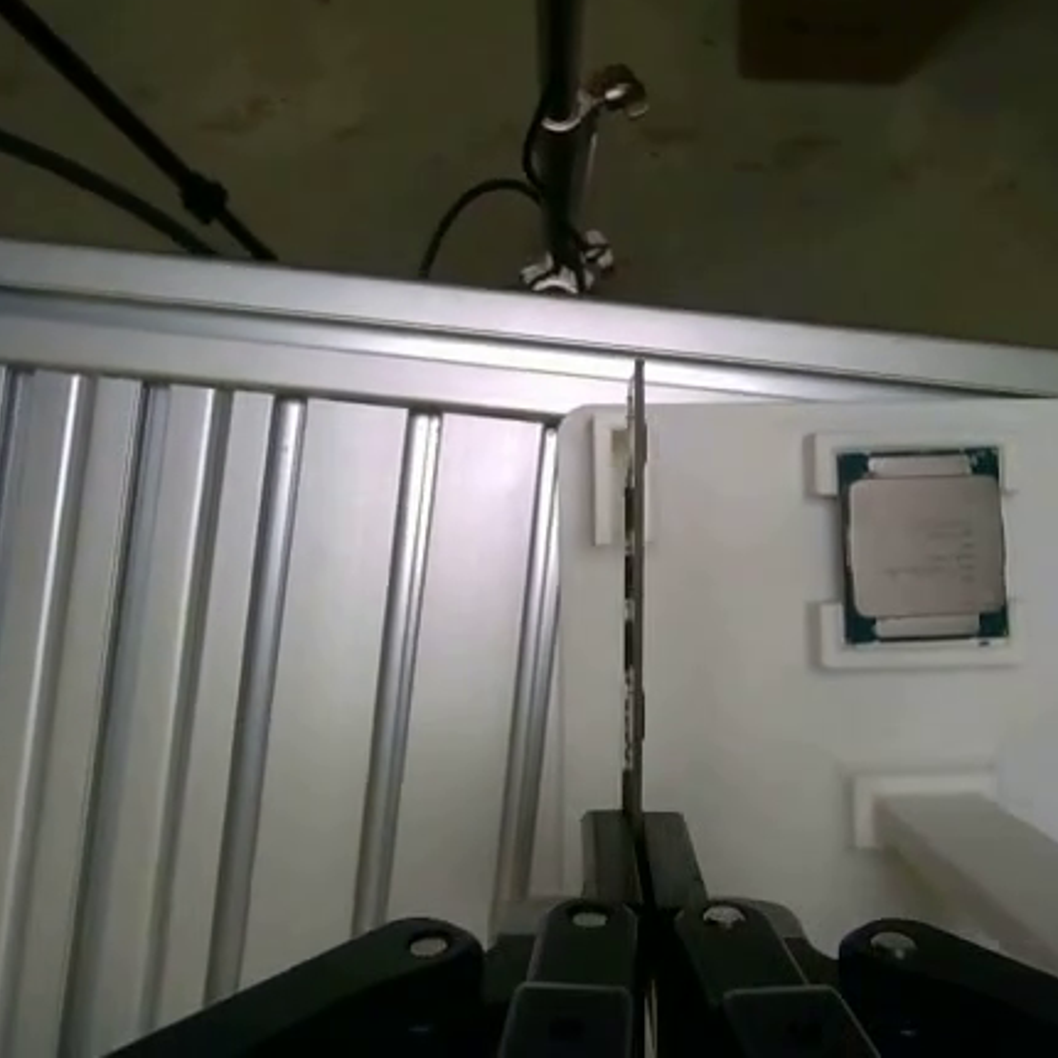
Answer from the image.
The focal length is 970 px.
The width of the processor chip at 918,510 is 0.04 m.
